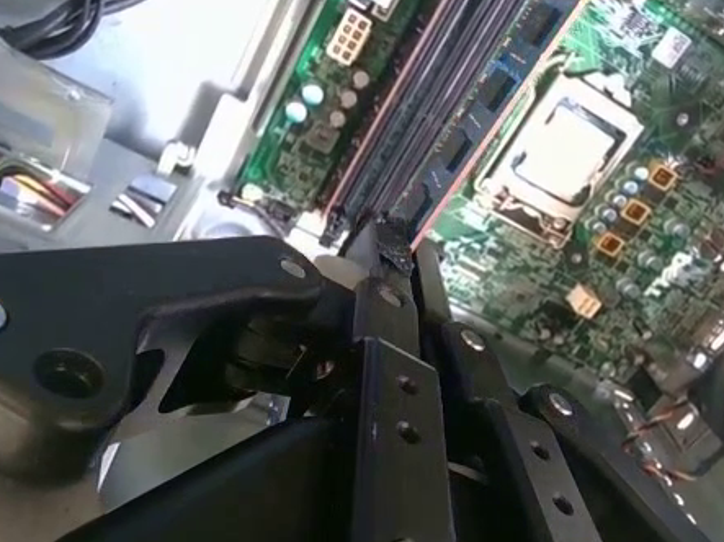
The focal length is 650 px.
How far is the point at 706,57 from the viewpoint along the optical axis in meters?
0.268

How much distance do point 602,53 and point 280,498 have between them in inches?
9.82

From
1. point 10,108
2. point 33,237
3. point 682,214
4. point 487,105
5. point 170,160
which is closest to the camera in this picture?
point 487,105

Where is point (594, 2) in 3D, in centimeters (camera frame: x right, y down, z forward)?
(9.2, -10.6, 25.7)

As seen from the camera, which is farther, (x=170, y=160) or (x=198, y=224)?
(x=198, y=224)

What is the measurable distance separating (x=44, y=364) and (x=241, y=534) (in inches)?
1.11

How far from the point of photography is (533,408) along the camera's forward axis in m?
0.112

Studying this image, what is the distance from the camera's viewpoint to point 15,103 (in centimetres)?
22.6

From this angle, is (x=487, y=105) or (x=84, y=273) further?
(x=487, y=105)

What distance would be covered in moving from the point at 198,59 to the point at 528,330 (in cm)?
20.1

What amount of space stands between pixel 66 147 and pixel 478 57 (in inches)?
6.28

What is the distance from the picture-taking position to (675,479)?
288mm

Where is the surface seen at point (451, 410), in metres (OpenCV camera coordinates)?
(0.015, 0.023, 0.107)

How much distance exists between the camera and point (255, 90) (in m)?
0.279

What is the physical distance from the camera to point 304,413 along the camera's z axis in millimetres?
106

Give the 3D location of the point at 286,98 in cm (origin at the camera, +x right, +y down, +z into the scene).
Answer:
(-3.1, -7.1, 27.0)

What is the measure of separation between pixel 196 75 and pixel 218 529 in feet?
0.817

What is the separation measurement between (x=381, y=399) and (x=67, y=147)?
192mm

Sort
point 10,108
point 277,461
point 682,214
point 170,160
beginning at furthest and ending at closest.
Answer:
1. point 682,214
2. point 170,160
3. point 10,108
4. point 277,461

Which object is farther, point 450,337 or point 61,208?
point 61,208

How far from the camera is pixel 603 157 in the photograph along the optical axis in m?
0.280

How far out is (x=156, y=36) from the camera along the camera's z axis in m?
0.274

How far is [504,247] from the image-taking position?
0.304 m
